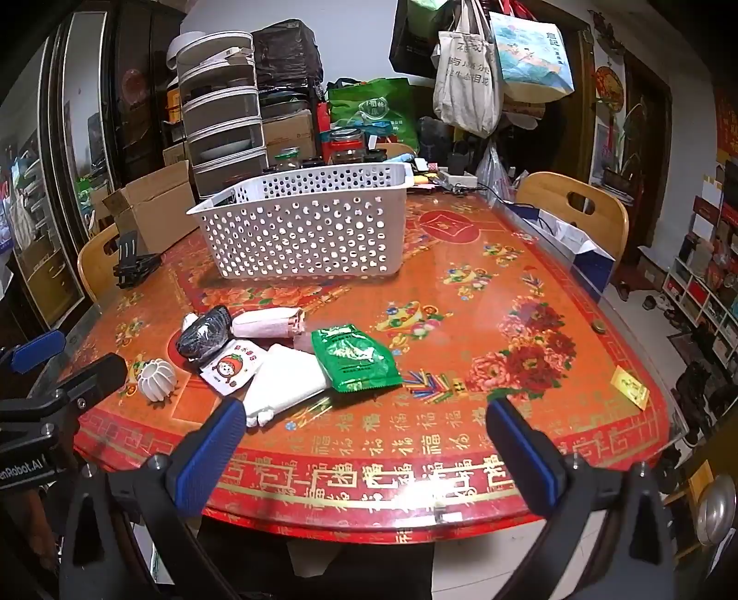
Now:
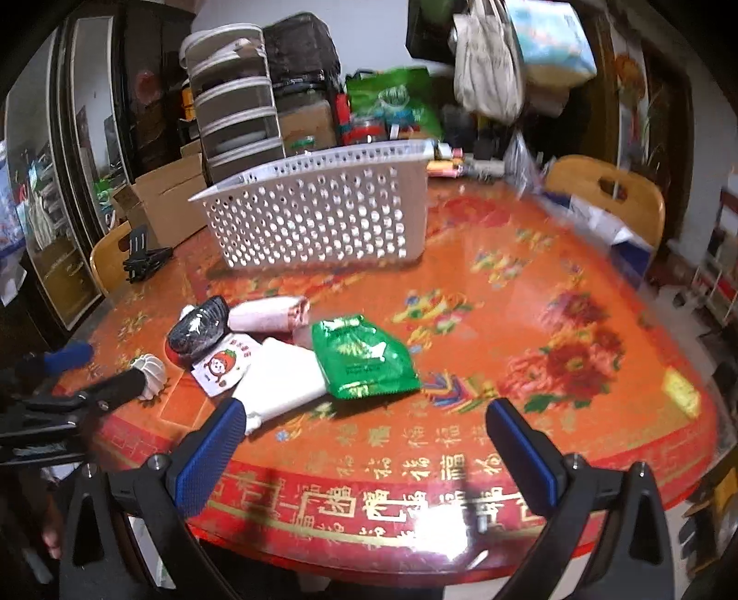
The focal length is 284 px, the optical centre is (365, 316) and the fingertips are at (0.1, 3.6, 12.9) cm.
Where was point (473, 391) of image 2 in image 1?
[445, 385]
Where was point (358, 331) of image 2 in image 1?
[350, 338]
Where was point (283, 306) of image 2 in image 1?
[282, 316]
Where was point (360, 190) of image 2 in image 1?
[348, 214]
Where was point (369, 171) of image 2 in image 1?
[357, 197]
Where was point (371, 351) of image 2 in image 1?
[362, 354]
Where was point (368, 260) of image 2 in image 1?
[352, 274]
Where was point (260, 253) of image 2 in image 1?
[254, 265]
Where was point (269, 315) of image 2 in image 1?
[270, 324]
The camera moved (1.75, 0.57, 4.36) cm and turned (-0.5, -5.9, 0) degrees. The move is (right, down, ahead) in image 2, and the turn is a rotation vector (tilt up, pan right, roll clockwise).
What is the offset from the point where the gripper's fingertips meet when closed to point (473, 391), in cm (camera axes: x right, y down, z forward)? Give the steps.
Same point in image 1: (445, 385)
Lens distortion: small
Without the rotation = (445, 385) rotated by (0.5, 5.9, 0) degrees = (477, 385)
Shift in y = 385 - 391 = -6 px, too small to triangulate
Depth: about 17.9 cm
Right of the camera: about 7.4 cm
Down from the camera: about 5.1 cm
From the fingertips = (right, down, depth) - fingertips = (7.4, 5.1, 17.9) - (0.1, 3.6, 12.9) = (7.3, 1.5, 5.0) cm
Between the fingers? no
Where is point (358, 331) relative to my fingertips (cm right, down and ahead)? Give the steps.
Same point in image 1: (350, 338)
Lens distortion: small
Without the rotation = (350, 338) rotated by (0.5, 5.9, 0) degrees = (379, 336)
Shift in x = 379 - 358 = 21 px
Pixels from centre = 379 - 365 = 14 px
Depth = (focal length * move right - pixels from centre * move ahead) / shift = (284 * 1.75 - 14 * 4.36) / 21 = (497 - 61.04) / 21 = 435.96 / 21 = 20.8 cm
Right of the camera = (x - centre x) * depth / focal length = (358 - 365) * 20.8 / 284 = -0.5 cm
Down from the camera = (y - centre y) * depth / focal length = (331 - 316) * 20.8 / 284 = 1.1 cm
From the fingertips = (right, down, depth) - fingertips = (-0.5, 1.1, 20.8) - (0.1, 3.6, 12.9) = (-0.6, -2.5, 7.9) cm
Between the fingers? no
